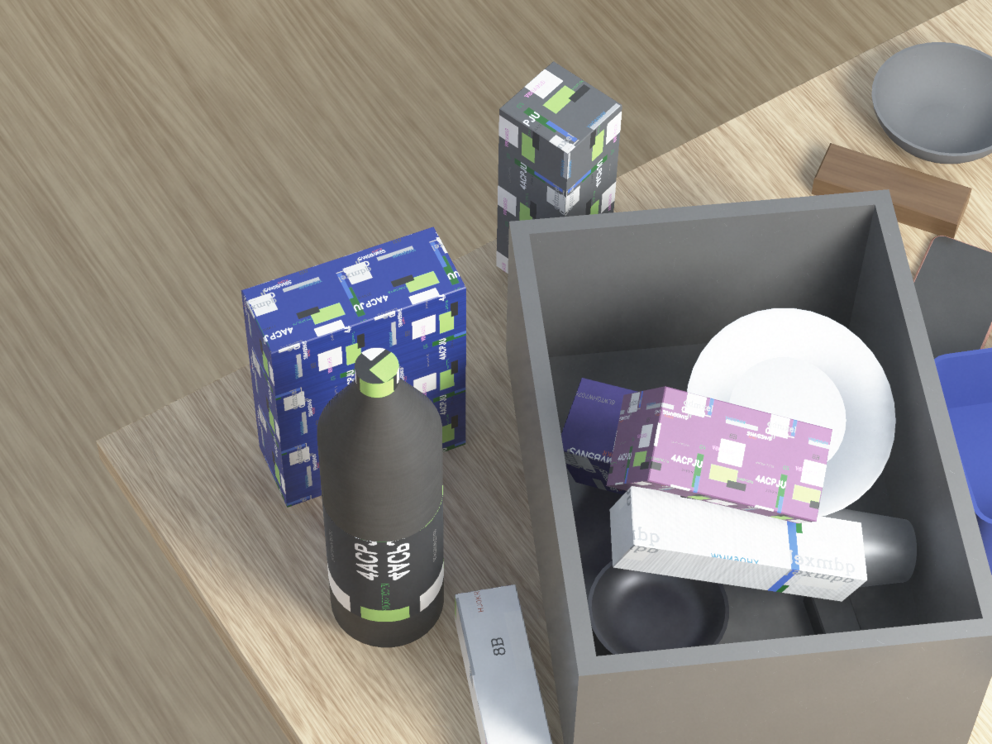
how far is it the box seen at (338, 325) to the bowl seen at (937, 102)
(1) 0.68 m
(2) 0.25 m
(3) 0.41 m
(1)
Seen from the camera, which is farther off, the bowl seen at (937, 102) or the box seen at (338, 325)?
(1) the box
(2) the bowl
(2)
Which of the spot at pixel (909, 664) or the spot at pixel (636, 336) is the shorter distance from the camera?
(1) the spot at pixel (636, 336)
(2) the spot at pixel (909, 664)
(2)
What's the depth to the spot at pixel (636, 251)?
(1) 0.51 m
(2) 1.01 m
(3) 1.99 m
(3)
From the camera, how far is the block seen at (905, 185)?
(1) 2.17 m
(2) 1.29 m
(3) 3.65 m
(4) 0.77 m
(1)
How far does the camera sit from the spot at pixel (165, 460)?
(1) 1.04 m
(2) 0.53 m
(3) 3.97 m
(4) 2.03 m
(4)
